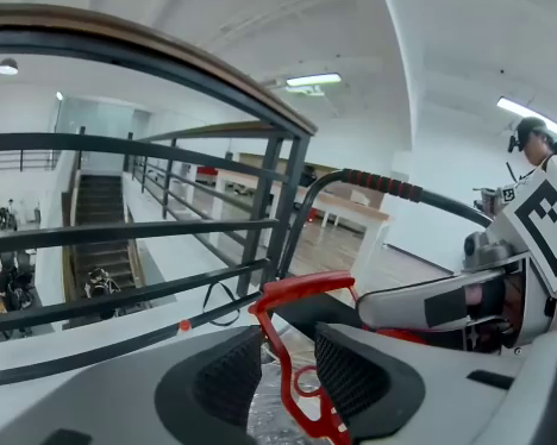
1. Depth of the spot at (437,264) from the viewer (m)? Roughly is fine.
2.95 m
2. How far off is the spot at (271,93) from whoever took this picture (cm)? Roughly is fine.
47 cm
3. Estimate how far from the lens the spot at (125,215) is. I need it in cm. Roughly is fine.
363 cm
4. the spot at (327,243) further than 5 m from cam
Nope
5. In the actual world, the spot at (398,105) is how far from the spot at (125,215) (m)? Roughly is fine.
5.56 m
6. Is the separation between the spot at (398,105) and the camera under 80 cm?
Nope
